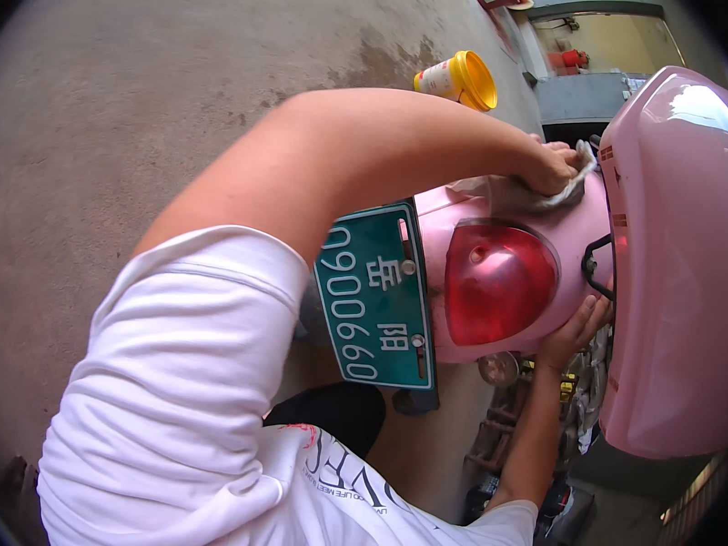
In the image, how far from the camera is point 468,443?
170.4 centimetres

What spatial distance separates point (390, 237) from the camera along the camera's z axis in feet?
0.87

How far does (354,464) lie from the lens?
0.808 ft

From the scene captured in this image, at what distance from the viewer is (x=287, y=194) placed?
0.324 ft

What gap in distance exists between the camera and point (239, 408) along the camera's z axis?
0.08 metres

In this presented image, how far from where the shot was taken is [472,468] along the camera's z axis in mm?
1934
